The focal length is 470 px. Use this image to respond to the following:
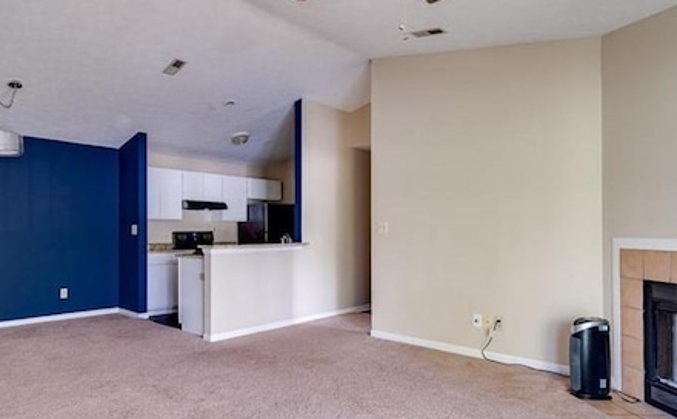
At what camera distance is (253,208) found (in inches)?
283

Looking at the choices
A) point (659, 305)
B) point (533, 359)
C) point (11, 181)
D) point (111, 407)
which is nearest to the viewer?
point (111, 407)

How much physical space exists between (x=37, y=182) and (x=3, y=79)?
1626 millimetres

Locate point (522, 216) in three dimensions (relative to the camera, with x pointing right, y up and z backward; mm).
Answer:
(1510, -59, -4144)

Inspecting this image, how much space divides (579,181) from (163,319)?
15.3 ft

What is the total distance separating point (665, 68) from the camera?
335 cm

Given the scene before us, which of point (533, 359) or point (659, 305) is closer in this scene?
point (659, 305)

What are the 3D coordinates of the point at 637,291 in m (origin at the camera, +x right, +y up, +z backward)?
(2.03, -0.57, -3.50)

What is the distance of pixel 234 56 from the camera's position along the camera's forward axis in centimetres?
434

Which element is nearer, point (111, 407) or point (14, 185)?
point (111, 407)

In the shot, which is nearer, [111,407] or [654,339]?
[111,407]

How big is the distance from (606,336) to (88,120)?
17.4 ft

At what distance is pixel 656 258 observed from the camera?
11.1 feet

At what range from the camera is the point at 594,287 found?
12.6 ft

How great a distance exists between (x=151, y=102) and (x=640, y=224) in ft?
14.8

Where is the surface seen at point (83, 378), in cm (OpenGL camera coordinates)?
(-194, -128, -337)

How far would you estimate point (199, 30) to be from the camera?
3849mm

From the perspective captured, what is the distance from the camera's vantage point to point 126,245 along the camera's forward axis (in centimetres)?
584

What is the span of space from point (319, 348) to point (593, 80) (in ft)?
10.4

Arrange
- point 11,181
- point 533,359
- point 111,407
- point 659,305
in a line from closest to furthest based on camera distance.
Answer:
point 111,407 → point 659,305 → point 533,359 → point 11,181

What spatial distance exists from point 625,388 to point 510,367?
30.6 inches

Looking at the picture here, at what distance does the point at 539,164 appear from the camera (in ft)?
13.4

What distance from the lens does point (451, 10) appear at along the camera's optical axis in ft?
11.5
